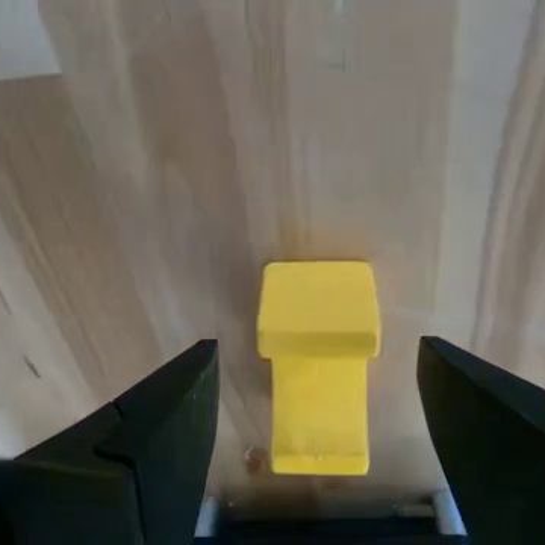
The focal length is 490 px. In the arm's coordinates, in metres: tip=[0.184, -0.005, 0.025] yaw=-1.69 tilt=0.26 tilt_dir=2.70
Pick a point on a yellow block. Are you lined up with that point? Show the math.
Yellow block: at (320, 308)
Where the gripper would land: (325, 274)
Gap right in the picture ≈ -0.001 m
Gap up in the picture ≈ -0.005 m
Picture right, in the arm's axes = (cos(yaw), sin(yaw)) = (cos(-1.69), sin(-1.69)) = (-0.119, -0.993)
Picture up, in the arm's axes = (-sin(yaw), cos(yaw)) = (0.993, -0.119)
Move = gap right · picture right + gap up · picture up = -0.001 · (-0.119, -0.993) + (-0.005) · (0.993, -0.119) = (-0.005, 0.002) m
Target = tip + move = (0.184, -0.005) + (-0.005, 0.002) = (0.179, -0.003) m
Length of the move = √((-0.005)² + 0.002²) = 0.005 m
Lined up (within 0.02 m)? 0.005 < 0.02, so yes
